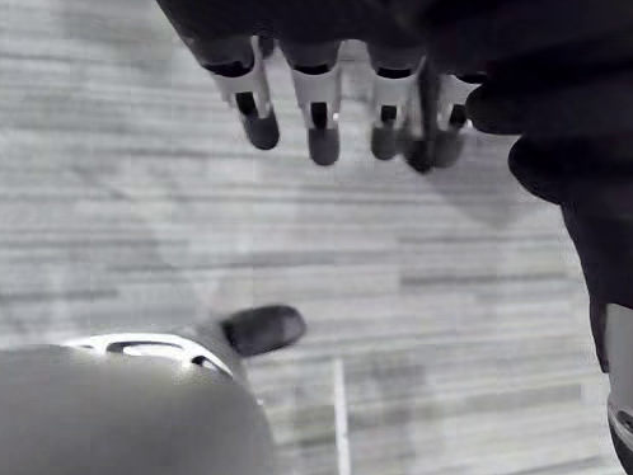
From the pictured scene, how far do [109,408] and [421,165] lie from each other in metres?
0.68

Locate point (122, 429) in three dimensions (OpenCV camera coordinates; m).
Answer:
(-0.060, 0.060, 0.122)

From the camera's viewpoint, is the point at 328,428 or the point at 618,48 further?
the point at 328,428

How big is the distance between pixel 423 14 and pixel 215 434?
155 mm

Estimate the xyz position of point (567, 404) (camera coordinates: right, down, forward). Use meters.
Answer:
(0.479, 0.318, 0.681)

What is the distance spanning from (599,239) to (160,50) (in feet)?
2.52

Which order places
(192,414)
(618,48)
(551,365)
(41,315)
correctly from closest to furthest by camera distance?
1. (618,48)
2. (192,414)
3. (41,315)
4. (551,365)

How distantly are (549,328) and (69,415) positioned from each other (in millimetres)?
803

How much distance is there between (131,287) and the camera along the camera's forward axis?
0.59m

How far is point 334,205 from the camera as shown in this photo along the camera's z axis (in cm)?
67.8

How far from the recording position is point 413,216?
70.3 centimetres

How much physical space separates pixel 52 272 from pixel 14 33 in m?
0.39

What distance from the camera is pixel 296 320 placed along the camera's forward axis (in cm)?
60.1

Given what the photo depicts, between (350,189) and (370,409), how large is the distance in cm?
37.9

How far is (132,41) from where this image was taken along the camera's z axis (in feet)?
2.23

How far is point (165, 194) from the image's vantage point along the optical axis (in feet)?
2.07

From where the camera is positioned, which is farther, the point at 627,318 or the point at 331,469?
the point at 331,469

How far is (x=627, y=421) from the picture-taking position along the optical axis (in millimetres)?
73

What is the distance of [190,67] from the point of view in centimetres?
68.8

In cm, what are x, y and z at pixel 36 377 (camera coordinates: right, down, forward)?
(-9.6, 4.9, 13.7)

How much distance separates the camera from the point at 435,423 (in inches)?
24.62

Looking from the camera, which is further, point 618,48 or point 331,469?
point 331,469

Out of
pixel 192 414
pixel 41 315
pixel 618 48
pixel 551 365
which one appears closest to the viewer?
pixel 618 48
